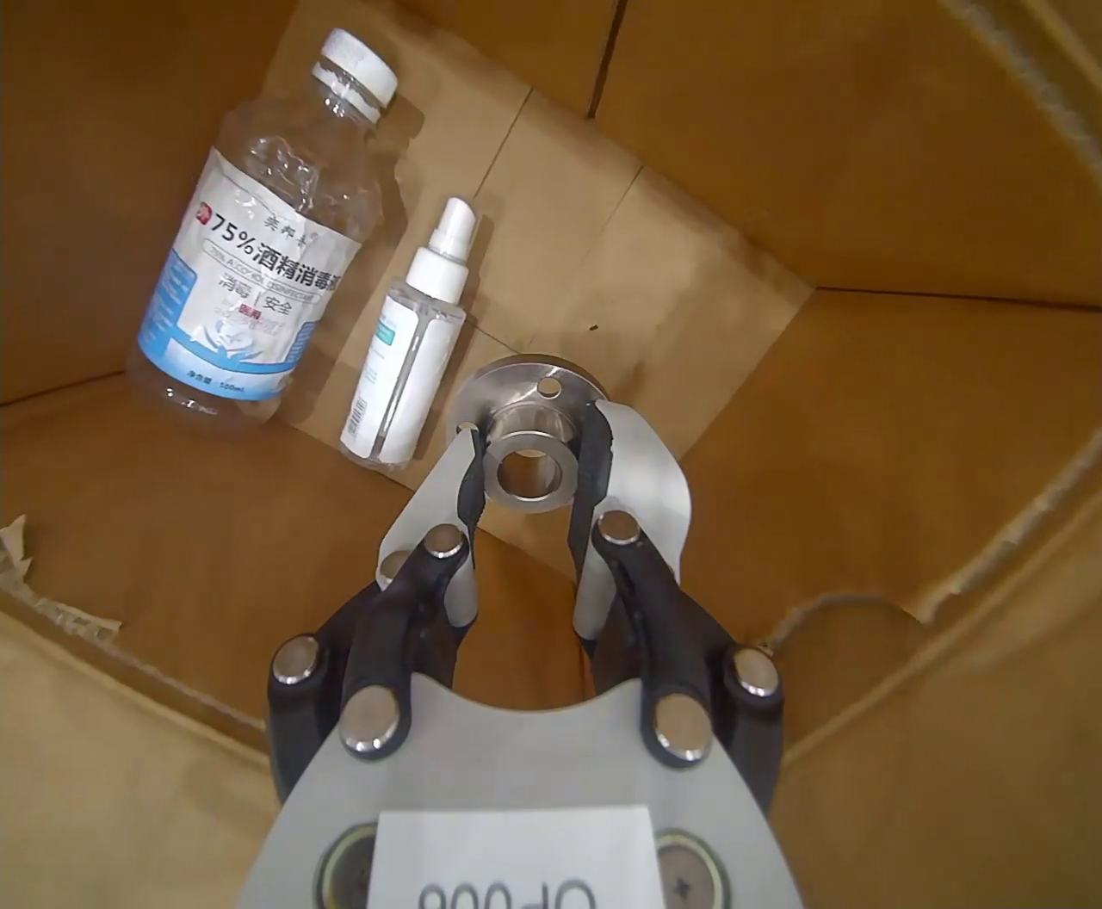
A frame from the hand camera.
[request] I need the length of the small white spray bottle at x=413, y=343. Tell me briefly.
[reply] About 137 millimeters.
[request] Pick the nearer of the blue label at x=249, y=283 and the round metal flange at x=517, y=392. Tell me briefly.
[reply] It's the round metal flange.
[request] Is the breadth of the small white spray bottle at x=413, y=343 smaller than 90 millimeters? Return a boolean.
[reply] True
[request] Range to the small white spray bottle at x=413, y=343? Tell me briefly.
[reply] About 197 millimeters from the camera.
